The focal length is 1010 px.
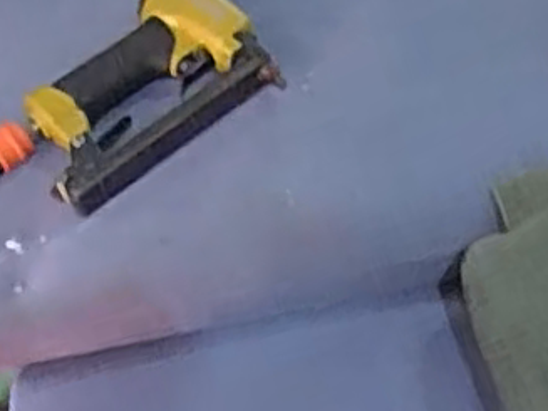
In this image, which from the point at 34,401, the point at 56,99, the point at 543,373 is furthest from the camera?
the point at 56,99

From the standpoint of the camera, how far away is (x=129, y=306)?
26.63 inches

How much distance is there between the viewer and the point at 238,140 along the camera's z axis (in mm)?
735

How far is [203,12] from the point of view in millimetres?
757

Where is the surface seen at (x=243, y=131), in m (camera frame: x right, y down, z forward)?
(-0.022, -0.054, 0.739)

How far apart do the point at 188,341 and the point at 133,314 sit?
0.134 feet

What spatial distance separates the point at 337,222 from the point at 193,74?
0.161 m

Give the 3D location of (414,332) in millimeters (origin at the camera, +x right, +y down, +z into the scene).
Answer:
(91, 83, 649)

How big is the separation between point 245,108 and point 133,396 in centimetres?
22.3

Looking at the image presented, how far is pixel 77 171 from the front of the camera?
704 mm

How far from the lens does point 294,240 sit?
69.2 cm

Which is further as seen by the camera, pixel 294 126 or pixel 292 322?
pixel 294 126

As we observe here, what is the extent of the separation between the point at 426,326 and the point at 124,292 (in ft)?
0.658

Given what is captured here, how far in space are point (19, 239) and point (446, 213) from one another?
293 mm

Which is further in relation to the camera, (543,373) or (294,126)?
(294,126)

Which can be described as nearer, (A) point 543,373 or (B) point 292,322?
(A) point 543,373

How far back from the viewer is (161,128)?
2.416 ft

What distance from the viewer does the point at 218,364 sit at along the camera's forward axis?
0.669 m

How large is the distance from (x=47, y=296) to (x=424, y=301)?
24.9cm

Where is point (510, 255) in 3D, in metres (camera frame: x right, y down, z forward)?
(0.152, 0.032, 0.638)

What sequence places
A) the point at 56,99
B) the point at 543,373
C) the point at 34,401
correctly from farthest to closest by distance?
1. the point at 56,99
2. the point at 34,401
3. the point at 543,373

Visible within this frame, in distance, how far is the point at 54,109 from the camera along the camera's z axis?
0.743m

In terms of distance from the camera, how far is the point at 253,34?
750mm
